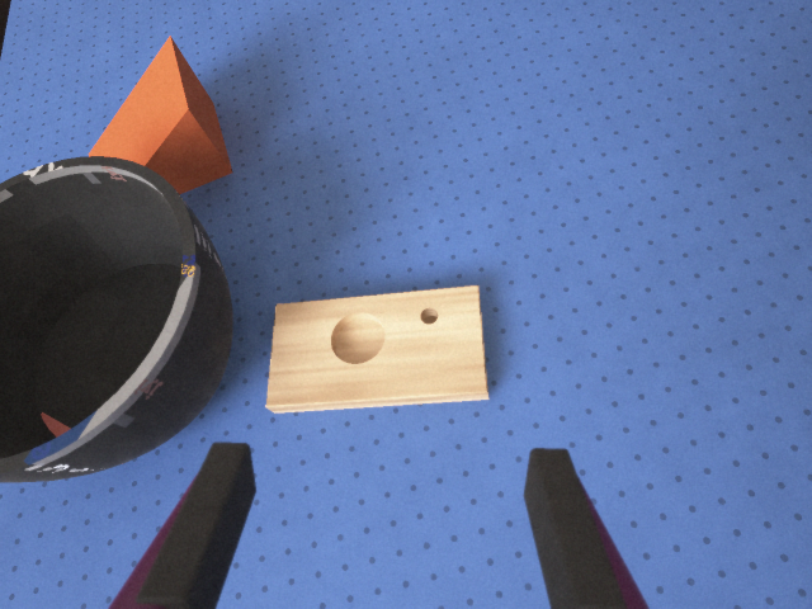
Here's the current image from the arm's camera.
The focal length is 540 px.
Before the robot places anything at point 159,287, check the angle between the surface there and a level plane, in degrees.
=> ~0 degrees
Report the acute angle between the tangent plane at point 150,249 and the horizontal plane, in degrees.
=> ~66 degrees
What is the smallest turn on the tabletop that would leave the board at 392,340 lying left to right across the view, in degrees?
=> ~1 degree
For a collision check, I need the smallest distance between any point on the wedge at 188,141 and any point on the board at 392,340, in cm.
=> ~8.4cm
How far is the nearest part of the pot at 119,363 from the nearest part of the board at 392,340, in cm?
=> ~1.5cm
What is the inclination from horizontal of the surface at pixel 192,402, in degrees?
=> ~72 degrees
